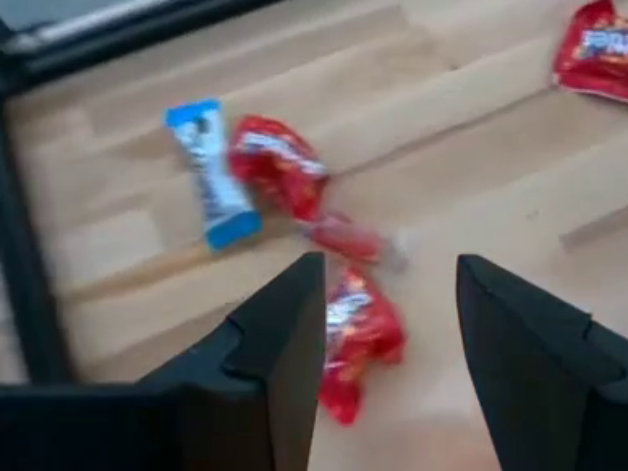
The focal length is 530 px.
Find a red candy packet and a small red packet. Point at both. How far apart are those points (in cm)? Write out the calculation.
Red candy packet: pixel (364, 326), depth ≈ 28.8 cm
Small red packet: pixel (617, 65), depth ≈ 35.3 cm
Difference across the image ≈ 23.5 cm
Depth difference = 35.3 − 28.8 = 6.5 cm
Straight-line distance = √(difference across the image² + depth difference²) = √(23.5² + 6.5²) = 24.4 cm
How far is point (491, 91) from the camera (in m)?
0.360
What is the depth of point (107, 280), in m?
0.316
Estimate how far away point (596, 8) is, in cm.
36.0
